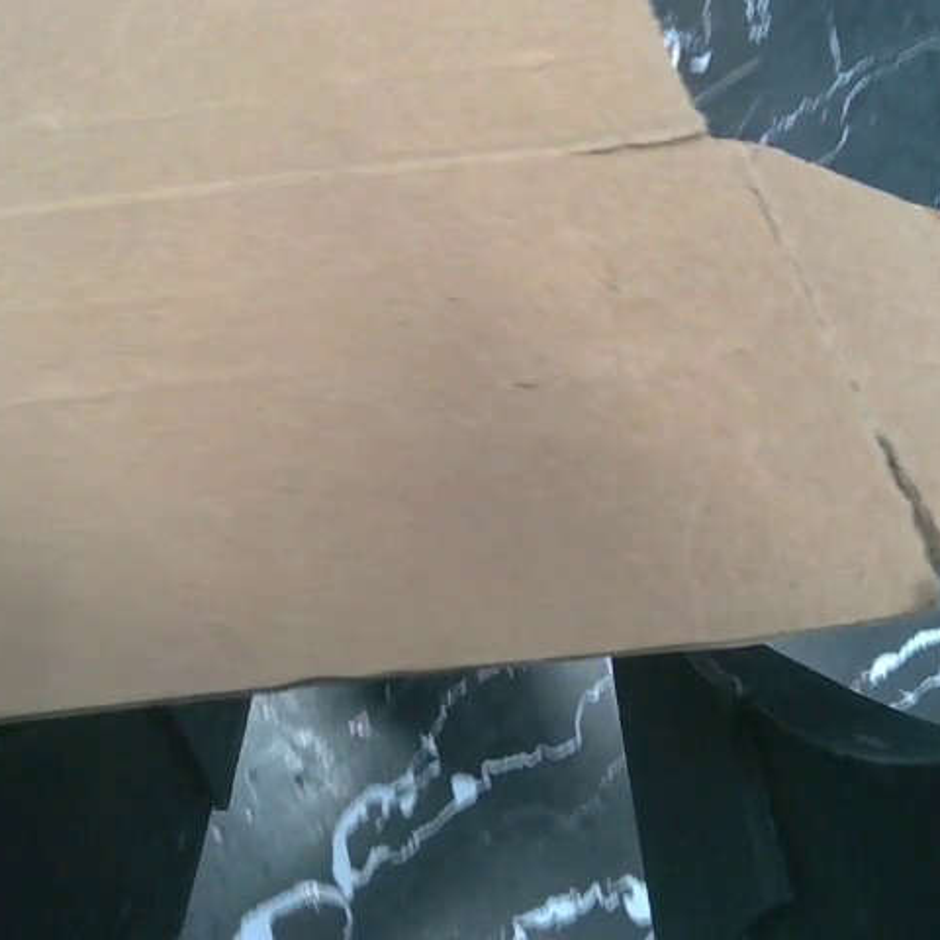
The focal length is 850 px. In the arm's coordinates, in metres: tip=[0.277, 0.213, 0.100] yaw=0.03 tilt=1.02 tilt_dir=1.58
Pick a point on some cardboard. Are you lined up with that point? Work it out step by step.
Cardboard: at (218, 484)
Going straight down, the gripper lands at: (432, 579)
Offset right in the picture: about -0.019 m
Offset up in the picture: about 0.007 m
Picture right, in the arm's axes = (cos(yaw), sin(yaw)) = (cos(0.03), sin(0.03)) = (1.000, 0.030)
Picture up, in the arm's axes = (-sin(yaw), cos(yaw)) = (-0.030, 1.000)
Move = offset right * picture right + offset up * picture up = -0.019 * (1.000, 0.030) + 0.007 * (-0.030, 1.000) = (-0.019, 0.006) m
Target = tip + move = (0.277, 0.213) + (-0.019, 0.006) = (0.258, 0.219) m
Distance to move = sqrt((-0.019)^2 + 0.006^2) = 0.01992 m
Lined up (within 0.02 m)? 0.01992 < 0.02, so yes
